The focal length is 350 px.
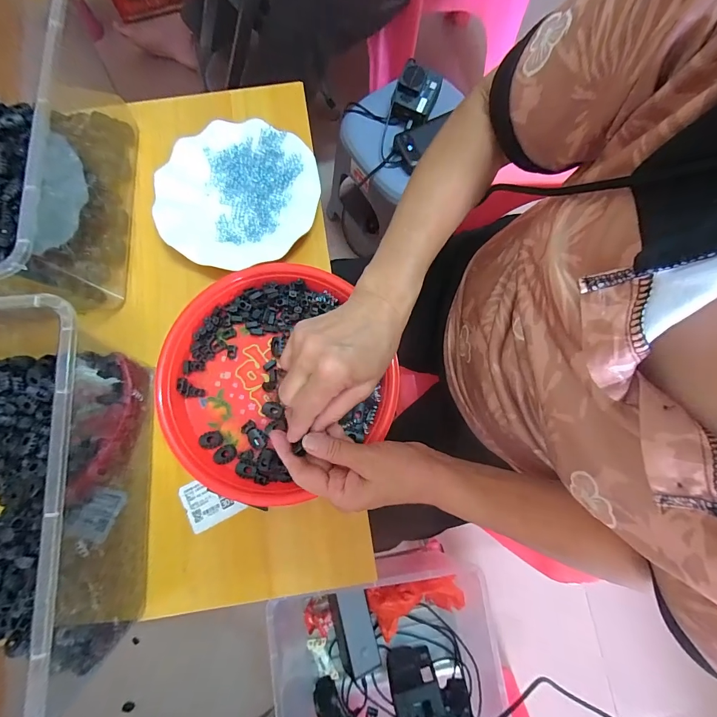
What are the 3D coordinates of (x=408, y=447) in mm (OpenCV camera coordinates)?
(42, 74, 293)

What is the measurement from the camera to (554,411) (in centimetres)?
26.4

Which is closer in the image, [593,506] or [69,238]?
[593,506]

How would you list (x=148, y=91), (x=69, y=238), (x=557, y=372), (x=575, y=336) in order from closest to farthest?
(x=575, y=336) < (x=557, y=372) < (x=69, y=238) < (x=148, y=91)

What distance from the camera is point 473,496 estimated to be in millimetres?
284

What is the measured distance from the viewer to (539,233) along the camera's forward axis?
0.863 feet

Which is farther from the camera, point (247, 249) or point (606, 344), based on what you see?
point (247, 249)

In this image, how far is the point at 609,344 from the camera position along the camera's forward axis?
18.7 centimetres

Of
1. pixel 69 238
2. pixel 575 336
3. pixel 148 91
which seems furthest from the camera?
pixel 148 91

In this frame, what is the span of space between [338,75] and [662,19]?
894 mm

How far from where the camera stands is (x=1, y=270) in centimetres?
25.3

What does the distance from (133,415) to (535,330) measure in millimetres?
365

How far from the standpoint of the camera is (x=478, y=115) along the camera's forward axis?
28.9 cm

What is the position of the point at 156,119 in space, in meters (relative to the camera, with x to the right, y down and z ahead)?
(-0.259, -0.308, 0.451)

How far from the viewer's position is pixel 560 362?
0.863ft

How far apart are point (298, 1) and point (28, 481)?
35.02 inches

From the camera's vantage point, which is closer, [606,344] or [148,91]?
[606,344]

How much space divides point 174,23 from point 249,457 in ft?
4.306

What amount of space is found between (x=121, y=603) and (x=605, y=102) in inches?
20.53

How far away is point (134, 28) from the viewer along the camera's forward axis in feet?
3.240

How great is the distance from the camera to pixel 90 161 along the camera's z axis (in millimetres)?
414

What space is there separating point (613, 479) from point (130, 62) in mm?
1505

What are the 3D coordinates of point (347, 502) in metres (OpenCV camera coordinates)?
(-0.008, 0.113, 0.276)
